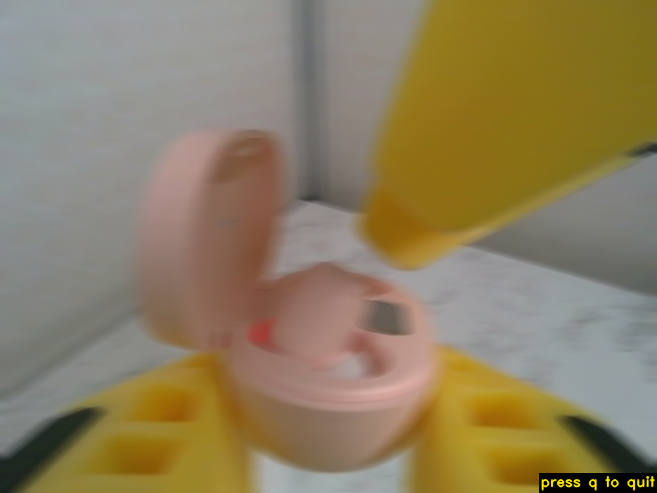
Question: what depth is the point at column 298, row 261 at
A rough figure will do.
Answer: 661mm.

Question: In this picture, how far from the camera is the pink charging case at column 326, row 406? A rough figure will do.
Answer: 58mm.

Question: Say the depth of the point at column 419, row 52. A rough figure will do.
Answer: 45mm.

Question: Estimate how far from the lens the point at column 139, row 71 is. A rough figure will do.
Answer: 491mm.

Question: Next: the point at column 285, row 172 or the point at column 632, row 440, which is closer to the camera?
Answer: The point at column 632, row 440.

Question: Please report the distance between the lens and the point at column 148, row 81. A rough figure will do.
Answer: 506mm.

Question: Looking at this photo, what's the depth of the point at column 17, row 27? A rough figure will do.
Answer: 377mm.

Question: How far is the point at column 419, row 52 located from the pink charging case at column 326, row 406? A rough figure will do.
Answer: 48mm.

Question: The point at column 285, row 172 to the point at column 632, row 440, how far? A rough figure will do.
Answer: 673mm.

